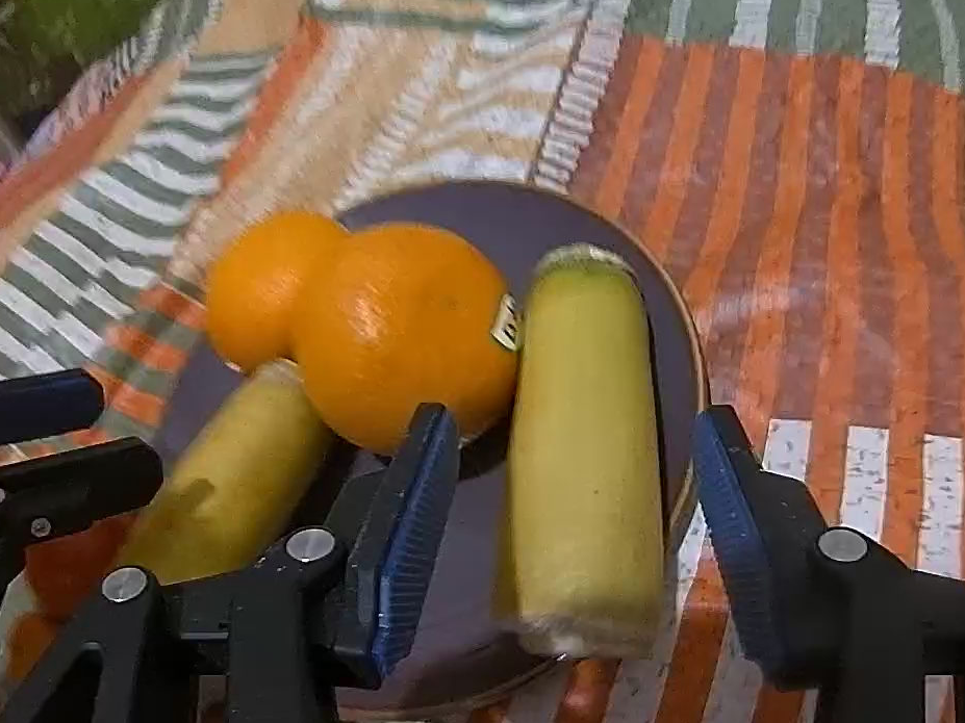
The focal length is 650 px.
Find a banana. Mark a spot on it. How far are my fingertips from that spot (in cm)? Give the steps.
Where the fingertips would meet: pixel (577, 446), depth ~ 12.9 cm
Banana: pixel (580, 548), depth ~ 12.3 cm
Ahead = object depth - fingertip depth = 12.3 - 12.9 = -0.6 cm
Right of the fingertips ~ 0.1 cm
Down from the fingertips ~ 2.1 cm
Total distance = sqrt(ahead**2 + right**2 + down**2) = sqrt((-0.6)**2 + 0.1**2 + 2.1**2) = 2.2 cm
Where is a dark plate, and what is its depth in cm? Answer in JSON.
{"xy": [459, 665], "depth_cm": 14.2}
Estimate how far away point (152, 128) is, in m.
0.36
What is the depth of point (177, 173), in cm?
34.4
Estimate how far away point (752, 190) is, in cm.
25.0
